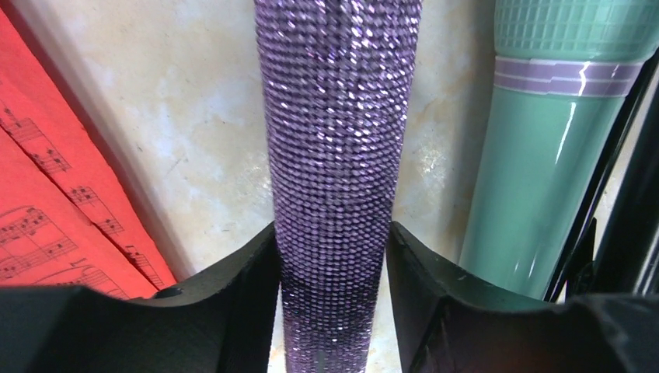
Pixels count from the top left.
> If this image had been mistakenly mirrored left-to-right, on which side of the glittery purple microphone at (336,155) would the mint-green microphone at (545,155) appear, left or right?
left
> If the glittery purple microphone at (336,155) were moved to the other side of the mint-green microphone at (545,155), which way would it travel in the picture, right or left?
right
